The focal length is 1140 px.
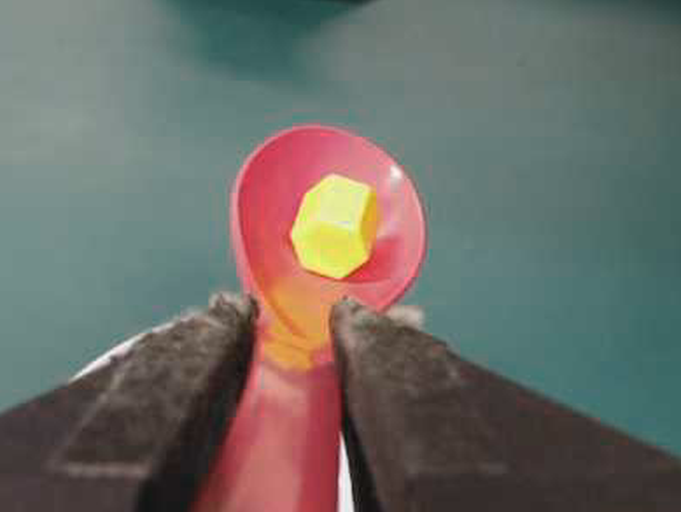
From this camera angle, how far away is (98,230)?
0.46 metres

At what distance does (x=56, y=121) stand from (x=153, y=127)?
1.67 inches

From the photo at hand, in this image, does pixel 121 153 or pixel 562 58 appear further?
pixel 562 58

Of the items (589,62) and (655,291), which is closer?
(655,291)

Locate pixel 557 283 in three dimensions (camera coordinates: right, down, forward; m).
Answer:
(0.094, 0.012, 0.497)

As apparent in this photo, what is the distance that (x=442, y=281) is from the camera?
482mm

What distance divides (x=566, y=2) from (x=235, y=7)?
0.647ft

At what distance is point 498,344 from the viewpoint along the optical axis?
464 mm

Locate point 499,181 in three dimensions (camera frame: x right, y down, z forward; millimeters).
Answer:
(75, -35, 537)

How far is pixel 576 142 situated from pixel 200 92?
18.7 cm

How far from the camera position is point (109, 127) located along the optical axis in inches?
19.97

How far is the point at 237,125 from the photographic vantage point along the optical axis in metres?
0.53

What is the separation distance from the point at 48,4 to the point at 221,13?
0.09 metres

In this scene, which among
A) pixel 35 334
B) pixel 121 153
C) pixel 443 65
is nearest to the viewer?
pixel 35 334

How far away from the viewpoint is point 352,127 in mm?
541

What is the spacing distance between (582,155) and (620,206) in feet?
0.12

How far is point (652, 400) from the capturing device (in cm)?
46.1

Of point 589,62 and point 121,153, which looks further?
point 589,62

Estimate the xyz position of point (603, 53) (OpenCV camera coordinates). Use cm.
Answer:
(14.4, -11.1, 63.1)

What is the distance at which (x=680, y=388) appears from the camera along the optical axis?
0.47 metres

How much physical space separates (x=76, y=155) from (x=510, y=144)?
0.21m

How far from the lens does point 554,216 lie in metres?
0.53

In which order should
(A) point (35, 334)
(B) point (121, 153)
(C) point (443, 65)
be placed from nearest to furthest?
(A) point (35, 334) < (B) point (121, 153) < (C) point (443, 65)
